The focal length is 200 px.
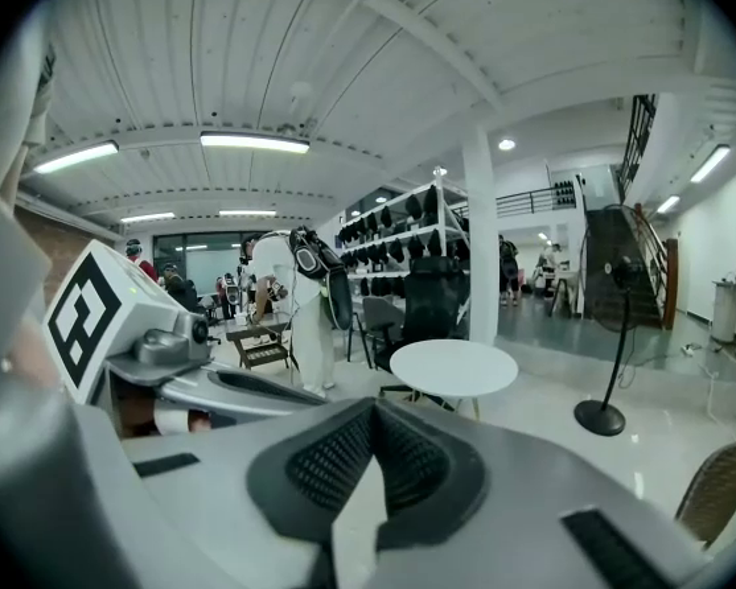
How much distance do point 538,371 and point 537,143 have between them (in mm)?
7176

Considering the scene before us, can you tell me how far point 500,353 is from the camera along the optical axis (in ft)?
2.397

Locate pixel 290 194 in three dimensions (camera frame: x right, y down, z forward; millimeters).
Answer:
(-1672, -2127, 3876)

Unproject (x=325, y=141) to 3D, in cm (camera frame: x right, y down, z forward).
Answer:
(-59.4, -208.1, 232.3)

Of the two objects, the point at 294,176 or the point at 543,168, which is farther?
the point at 543,168

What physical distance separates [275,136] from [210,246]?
166.75 inches

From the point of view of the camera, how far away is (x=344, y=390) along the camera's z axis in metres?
1.655

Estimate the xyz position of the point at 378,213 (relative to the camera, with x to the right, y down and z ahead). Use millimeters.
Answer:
(124, -997, 2338)

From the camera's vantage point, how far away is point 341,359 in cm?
229.7

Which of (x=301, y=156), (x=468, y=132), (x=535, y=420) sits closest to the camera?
(x=535, y=420)

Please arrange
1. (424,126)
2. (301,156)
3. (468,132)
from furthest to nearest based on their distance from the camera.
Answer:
(301,156)
(424,126)
(468,132)

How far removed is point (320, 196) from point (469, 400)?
14.773ft

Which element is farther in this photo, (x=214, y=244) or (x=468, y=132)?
(x=214, y=244)

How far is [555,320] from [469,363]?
110.10 inches

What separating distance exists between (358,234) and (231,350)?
257.6 cm

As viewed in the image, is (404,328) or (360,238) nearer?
(404,328)

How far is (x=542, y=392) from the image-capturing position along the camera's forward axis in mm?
1215

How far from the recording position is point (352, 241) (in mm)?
3017

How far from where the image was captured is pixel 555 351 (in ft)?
4.390

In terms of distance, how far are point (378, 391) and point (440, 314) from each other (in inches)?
33.33

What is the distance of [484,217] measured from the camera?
1738 mm

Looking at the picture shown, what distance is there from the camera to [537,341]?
1615 mm

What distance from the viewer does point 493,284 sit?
1787 mm
